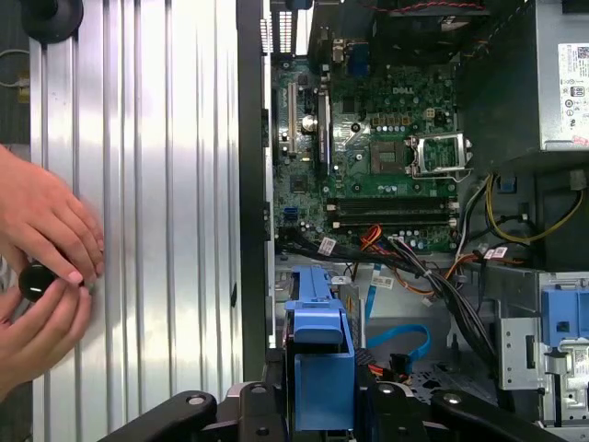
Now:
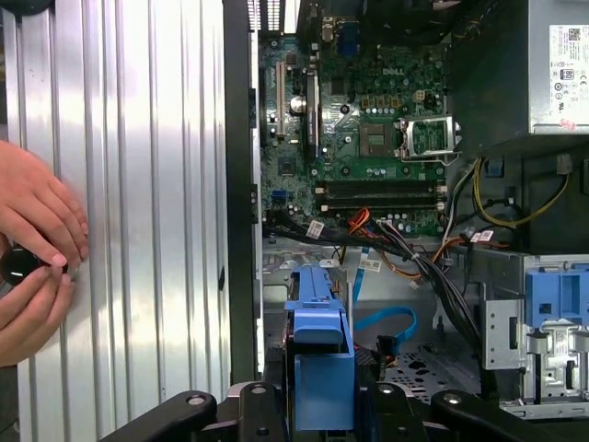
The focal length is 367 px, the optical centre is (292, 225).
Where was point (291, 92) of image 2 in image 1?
[302, 111]
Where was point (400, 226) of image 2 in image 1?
[412, 243]
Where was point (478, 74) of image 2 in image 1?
[487, 91]
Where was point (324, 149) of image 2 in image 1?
[335, 167]
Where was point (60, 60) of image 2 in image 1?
[81, 84]
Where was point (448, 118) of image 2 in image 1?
[459, 135]
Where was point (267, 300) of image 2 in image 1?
[279, 317]
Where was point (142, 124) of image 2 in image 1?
[158, 143]
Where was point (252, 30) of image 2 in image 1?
[265, 53]
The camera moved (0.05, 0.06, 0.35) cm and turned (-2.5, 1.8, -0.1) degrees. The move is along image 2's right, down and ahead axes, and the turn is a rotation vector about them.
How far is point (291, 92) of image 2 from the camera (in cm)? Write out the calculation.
In image 1: (302, 111)
Lens distortion: small
With the camera's turn undone = (302, 111) rotated by (2.5, -1.8, 0.1) degrees = (291, 93)
Shift in y = 93 - 92 = 1 px, too small to triangulate
Depth by eye ≈ 43.5 cm
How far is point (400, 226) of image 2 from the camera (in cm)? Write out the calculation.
In image 1: (412, 243)
Lens distortion: small
With the camera's turn undone = (412, 243) rotated by (2.5, -1.8, 0.1) degrees = (399, 227)
Shift in x = 399 - 400 = -1 px, too small to triangulate
Depth by eye ≈ 44.4 cm
